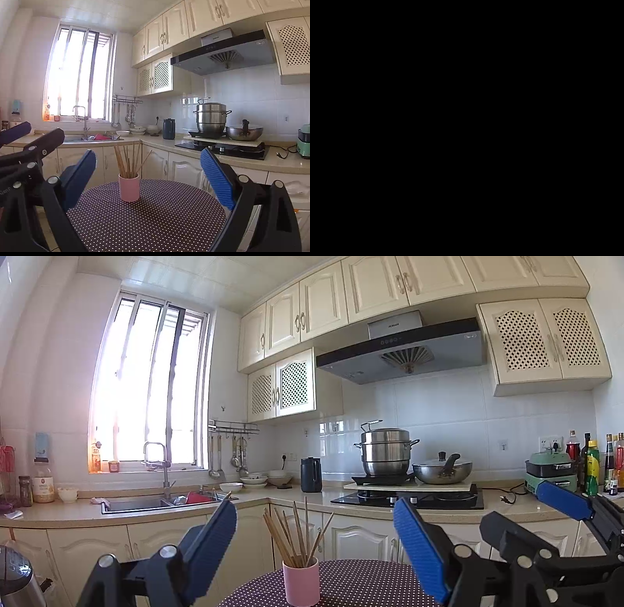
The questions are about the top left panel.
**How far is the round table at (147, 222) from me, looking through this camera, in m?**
0.396 meters, roughly.

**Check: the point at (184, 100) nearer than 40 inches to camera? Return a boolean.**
False

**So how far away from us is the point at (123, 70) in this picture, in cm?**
192.7 centimeters.

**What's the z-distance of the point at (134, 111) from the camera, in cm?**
Its depth is about 207.2 centimeters.

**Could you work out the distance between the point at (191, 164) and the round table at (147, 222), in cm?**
Somewhere around 68.0 centimeters.

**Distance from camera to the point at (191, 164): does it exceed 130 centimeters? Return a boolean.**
False

